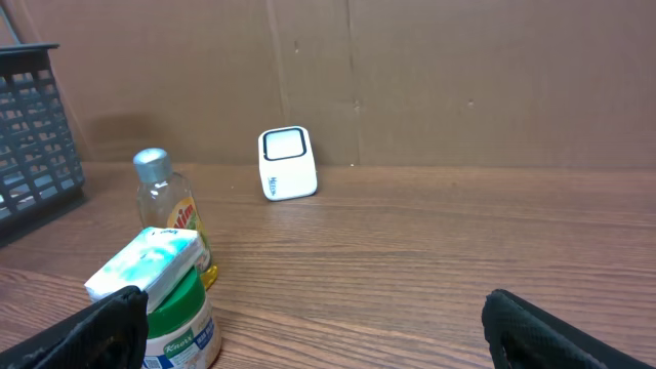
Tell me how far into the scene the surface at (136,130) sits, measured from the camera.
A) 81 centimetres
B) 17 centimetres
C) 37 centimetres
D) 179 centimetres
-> A
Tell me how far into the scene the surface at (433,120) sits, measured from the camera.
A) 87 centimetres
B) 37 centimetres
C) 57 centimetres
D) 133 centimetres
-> C
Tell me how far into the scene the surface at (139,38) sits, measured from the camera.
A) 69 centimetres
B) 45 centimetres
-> A
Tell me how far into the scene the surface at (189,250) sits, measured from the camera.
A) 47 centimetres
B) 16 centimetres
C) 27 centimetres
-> C
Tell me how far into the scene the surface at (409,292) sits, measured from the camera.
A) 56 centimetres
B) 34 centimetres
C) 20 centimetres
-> B
